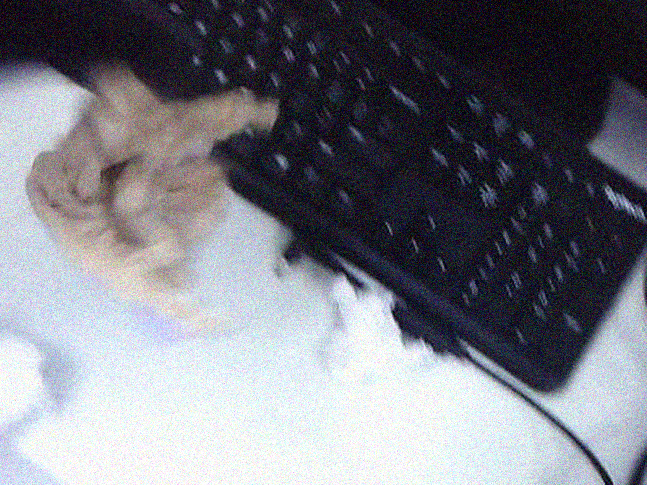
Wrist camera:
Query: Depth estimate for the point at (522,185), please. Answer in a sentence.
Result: The camera sees the point at (522,185) at a depth of 457 mm.
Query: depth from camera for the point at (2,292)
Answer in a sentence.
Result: In this image, the depth of the point at (2,292) is roughly 417 mm.
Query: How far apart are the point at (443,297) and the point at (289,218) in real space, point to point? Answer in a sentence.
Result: Measured in 3D, the distance from the point at (443,297) to the point at (289,218) is 104 mm.
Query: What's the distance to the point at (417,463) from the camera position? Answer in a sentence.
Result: In this image, the depth of the point at (417,463) is roughly 407 mm.
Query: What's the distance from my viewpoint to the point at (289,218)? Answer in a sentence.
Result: Seen from the camera, the point at (289,218) lies at a depth of 449 mm.
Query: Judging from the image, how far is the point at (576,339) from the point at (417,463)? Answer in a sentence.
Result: In the real scene, the point at (576,339) and the point at (417,463) are separated by 120 mm, point to point.
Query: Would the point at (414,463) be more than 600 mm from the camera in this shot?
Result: No.
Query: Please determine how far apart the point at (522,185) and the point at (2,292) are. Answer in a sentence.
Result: The distance separating the point at (522,185) and the point at (2,292) is roughly 310 mm.
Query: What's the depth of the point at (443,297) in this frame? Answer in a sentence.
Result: Measured from the camera, the point at (443,297) is 432 mm away.
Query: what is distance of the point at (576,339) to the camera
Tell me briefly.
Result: The camera depth at the point at (576,339) is 429 mm.
